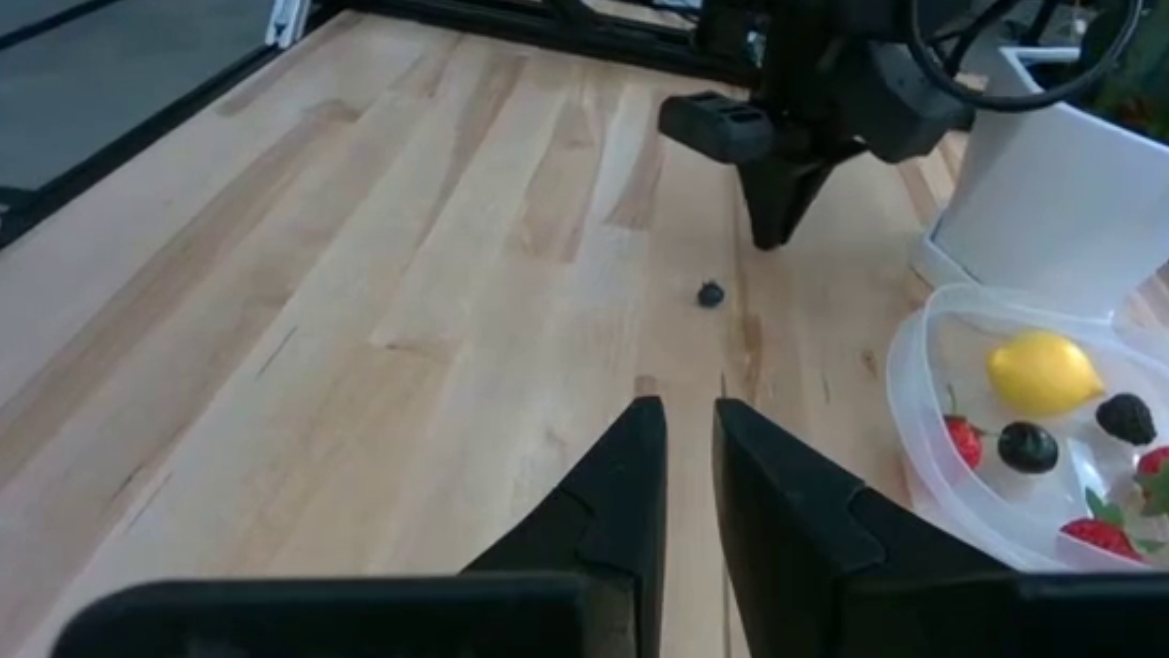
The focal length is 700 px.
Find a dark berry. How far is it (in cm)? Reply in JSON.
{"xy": [1030, 451], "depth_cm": 32.0}
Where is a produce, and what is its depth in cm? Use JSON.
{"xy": [1043, 378], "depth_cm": 35.2}
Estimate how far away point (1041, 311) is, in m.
0.411
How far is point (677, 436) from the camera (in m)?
0.324
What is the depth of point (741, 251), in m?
0.449
